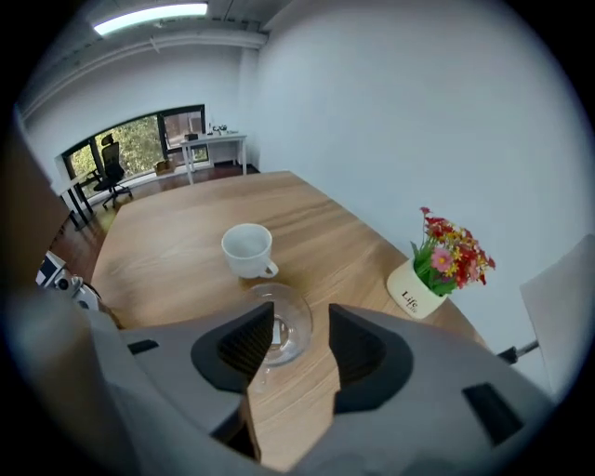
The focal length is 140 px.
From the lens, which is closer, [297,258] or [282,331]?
[282,331]

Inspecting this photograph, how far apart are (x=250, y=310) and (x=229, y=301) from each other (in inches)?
6.90

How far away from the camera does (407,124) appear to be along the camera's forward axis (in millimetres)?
477

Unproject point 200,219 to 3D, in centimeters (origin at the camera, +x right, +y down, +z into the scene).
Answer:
(-27.5, -4.6, 33.6)

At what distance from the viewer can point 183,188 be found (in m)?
0.438

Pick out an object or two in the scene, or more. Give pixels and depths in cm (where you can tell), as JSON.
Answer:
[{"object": "white ceramic cup", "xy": [248, 250], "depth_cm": 25.9}, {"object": "clear glass cup", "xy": [286, 328]}]

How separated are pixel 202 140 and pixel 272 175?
1.919 metres

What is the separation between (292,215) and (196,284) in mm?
301

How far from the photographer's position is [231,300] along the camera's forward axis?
21.1 cm

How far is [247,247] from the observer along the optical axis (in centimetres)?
25.6

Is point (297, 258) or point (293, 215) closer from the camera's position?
point (297, 258)

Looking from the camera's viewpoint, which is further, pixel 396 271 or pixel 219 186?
pixel 219 186

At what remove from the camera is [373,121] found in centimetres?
61.3

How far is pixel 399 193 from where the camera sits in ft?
2.104

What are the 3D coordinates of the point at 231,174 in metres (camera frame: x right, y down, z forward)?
(-1.322, -1.209, 2.418)

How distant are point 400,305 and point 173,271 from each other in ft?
1.543

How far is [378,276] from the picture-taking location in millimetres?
296

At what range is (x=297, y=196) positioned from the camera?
19.95 inches
